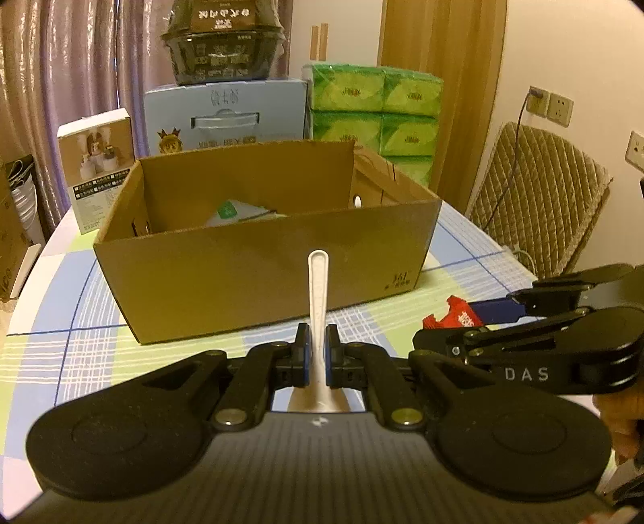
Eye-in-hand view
Estimate depth: point (128, 240). -> approximately 0.200 m
Would you say the cardboard box near (258, 278) or point (134, 123) is farther from the camera? -> point (134, 123)
Guess how far point (328, 46) is from the lens. -> approximately 0.845 m
Say the depth of the red packet near (459, 317). -> approximately 0.183 m
Identify whichever of point (389, 411) and point (210, 335) lies farther from the camera. -> point (210, 335)
Farther one, point (156, 327) or point (390, 167)? -> point (390, 167)
How far off is the red packet near (459, 317) from the cardboard box near (258, 278)? -> approximately 0.173 m
